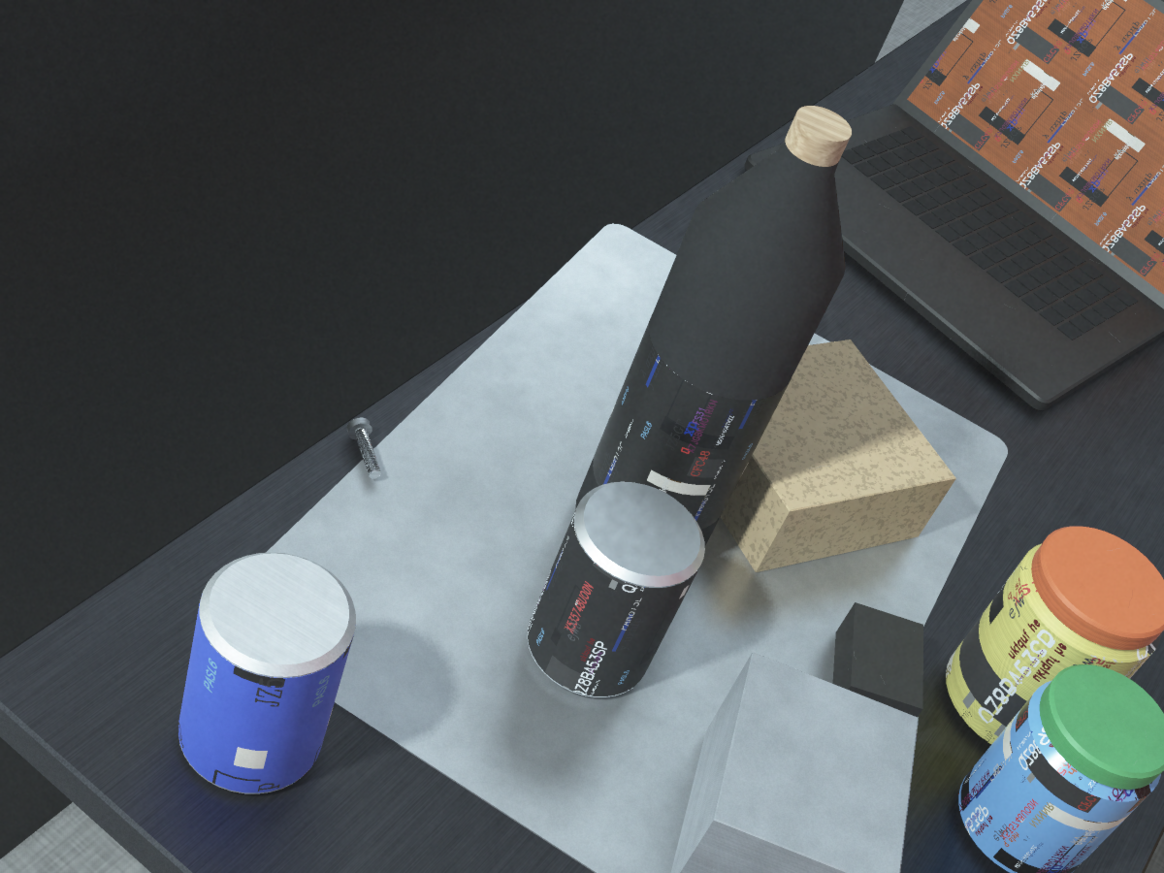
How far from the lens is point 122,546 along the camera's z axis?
53.11 inches

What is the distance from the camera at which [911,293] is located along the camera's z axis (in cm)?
124.7

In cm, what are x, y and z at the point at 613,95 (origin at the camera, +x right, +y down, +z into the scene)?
(3.3, -36.2, 165.1)

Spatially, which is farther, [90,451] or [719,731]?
[90,451]

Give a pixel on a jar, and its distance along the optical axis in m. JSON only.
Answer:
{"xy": [1064, 771], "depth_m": 0.825}

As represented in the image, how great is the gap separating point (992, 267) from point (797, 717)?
61.2cm

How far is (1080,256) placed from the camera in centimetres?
135.5

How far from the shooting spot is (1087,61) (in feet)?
4.499

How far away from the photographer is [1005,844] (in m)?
0.871

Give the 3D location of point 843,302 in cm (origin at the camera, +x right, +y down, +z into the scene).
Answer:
(20.7, -10.6, 123.2)

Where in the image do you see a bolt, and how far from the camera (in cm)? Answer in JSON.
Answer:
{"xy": [362, 435], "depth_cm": 96.9}

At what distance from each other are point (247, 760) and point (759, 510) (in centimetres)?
36.9

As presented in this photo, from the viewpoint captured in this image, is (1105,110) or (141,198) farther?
(1105,110)

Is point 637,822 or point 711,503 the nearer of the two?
point 637,822

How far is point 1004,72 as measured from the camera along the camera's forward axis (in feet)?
4.616

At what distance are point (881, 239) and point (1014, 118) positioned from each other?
0.219 metres

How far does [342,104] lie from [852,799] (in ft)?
2.271

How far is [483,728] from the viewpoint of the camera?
85.5cm

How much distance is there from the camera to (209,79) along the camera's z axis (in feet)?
3.451
